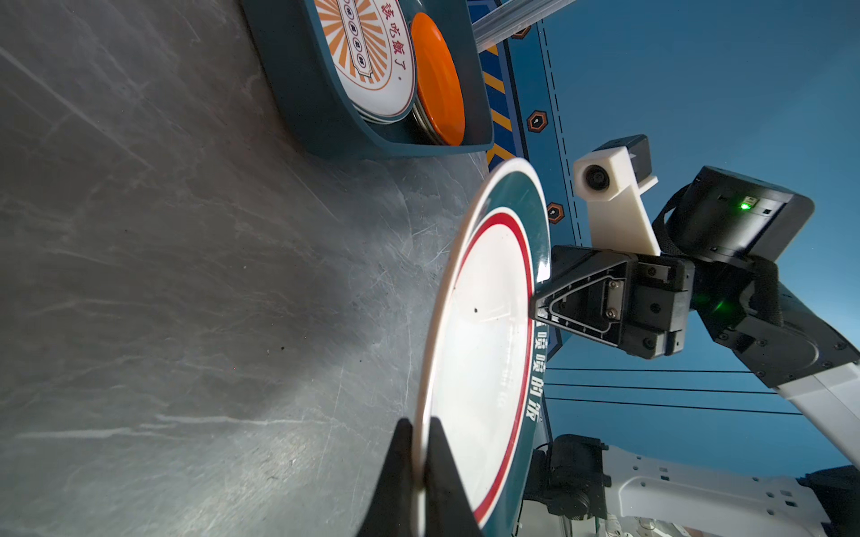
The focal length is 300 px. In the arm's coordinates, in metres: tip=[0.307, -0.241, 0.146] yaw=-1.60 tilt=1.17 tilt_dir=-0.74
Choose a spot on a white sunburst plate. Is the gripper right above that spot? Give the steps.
White sunburst plate: at (365, 28)
Spot straight below the gripper: (207, 409)
Offset right in the picture ≈ 0.061 m
Offset up in the picture ≈ 0.304 m
Picture right, in the arm's axes = (cos(yaw), sin(yaw)) = (cos(-1.60), sin(-1.60)) = (-0.029, -1.000)
Picture up, in the arm's axes = (-sin(yaw), cos(yaw)) = (1.000, -0.029)
Move = offset right × picture right + offset up × picture up = 0.061 × (-0.029, -1.000) + 0.304 × (1.000, -0.029) = (0.302, -0.070) m
New position = tip + move = (0.307, -0.241) + (0.302, -0.070) = (0.609, -0.311) m
Distance to move = √(0.302² + (-0.070)²) = 0.310 m
Lined up (within 0.02 m)? 0.310 ≥ 0.02, so no
